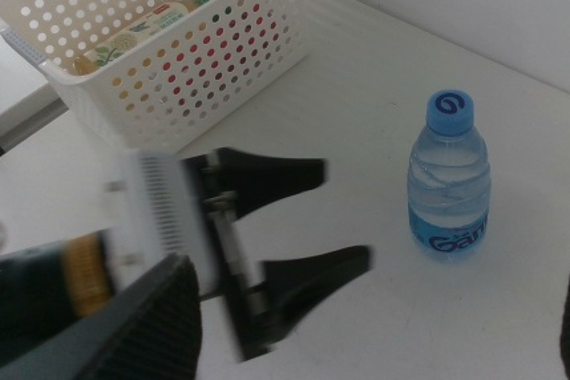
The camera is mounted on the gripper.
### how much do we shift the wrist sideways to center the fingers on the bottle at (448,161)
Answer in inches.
2.5 inches right

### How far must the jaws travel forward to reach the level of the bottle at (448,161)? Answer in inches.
11.7 inches

